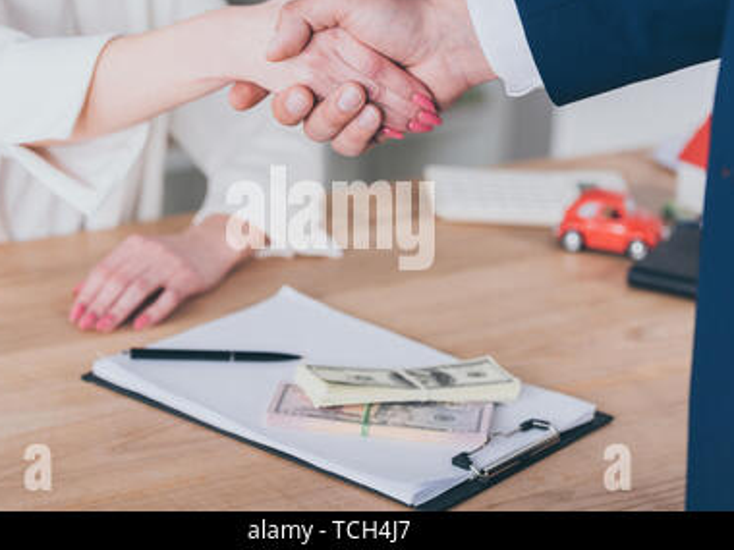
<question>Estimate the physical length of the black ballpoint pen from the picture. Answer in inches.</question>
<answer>close to 4.9in</answer>
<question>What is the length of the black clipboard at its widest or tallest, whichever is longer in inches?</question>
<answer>Around 13.3in, longest side.</answer>
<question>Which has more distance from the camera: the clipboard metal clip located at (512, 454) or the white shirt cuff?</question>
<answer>The white shirt cuff is further.</answer>
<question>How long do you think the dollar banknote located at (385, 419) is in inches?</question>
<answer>It's 6.0in long.</answer>
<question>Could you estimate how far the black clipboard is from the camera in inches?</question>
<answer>About 41.3in from the camera.</answer>
